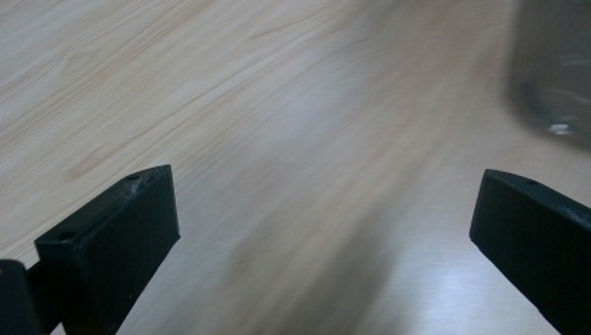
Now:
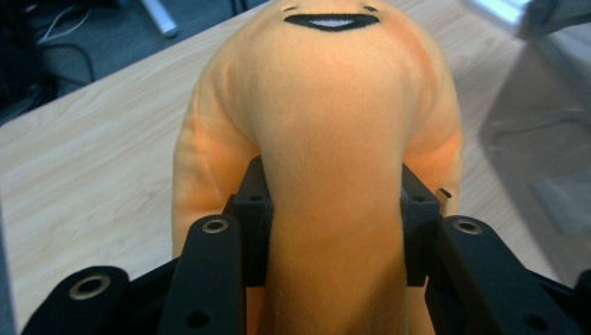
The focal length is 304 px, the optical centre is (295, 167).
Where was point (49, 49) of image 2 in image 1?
out of view
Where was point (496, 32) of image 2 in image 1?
out of view
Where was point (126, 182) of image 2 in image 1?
out of view
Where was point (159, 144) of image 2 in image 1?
out of view
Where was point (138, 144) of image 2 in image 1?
out of view
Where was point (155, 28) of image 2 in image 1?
out of view
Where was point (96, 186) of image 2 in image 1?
out of view
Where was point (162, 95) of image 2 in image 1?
out of view
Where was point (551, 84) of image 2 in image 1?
out of view
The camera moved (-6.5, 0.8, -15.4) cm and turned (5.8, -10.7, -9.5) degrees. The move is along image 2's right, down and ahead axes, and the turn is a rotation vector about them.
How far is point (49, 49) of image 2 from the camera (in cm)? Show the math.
Same point in image 1: out of view, so can't triangulate
Depth ≈ 146.5 cm
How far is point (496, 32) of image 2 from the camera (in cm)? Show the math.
Same point in image 1: out of view, so can't triangulate
Depth ≈ 37.6 cm
